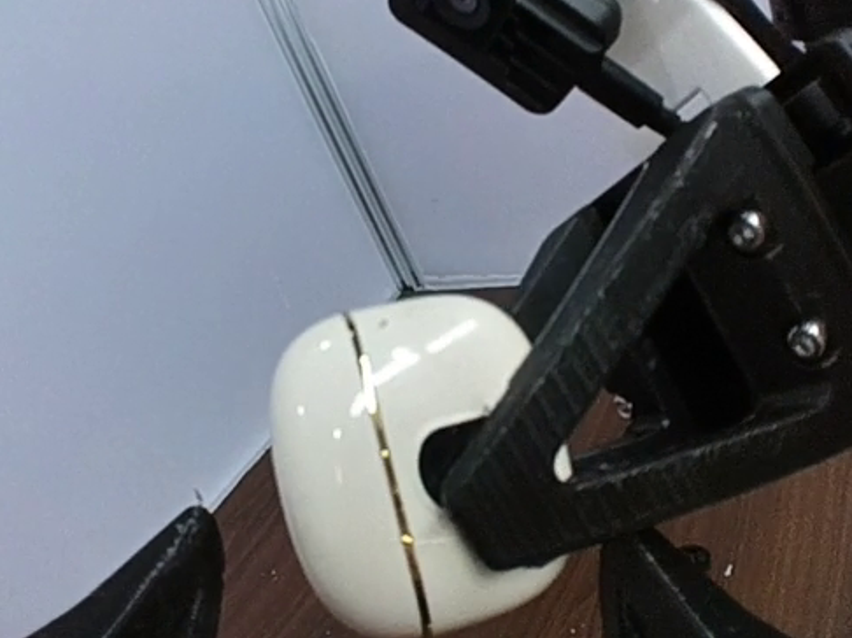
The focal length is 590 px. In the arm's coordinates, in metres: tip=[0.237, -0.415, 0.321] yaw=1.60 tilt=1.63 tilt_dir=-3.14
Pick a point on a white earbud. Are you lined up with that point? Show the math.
White earbud: pixel (383, 377)
Spot straight below the gripper: (411, 545)
Offset right in the image ≈ 0.010 m (measured parallel to the ground, though from here the point appears left of the landing spot)
Offset up in the image ≈ 0.001 m
Image right, in the arm's axes = (cos(yaw), sin(yaw)) = (cos(1.60), sin(1.60)) = (-0.029, 1.000)
Image up, in the arm's axes = (-sin(yaw), cos(yaw)) = (-1.000, -0.029)
Move = offset right · image right + offset up · image up = 0.010 · (-0.029, 1.000) + 0.001 · (-1.000, -0.029) = (-0.001, 0.010) m
Goal = tip + move = (0.237, -0.415) + (-0.001, 0.010) = (0.236, -0.405) m
Distance to move = √((-0.001)² + 0.010²) = 0.010 m
Lined up (within 0.02 m)? 0.010 < 0.02, so yes
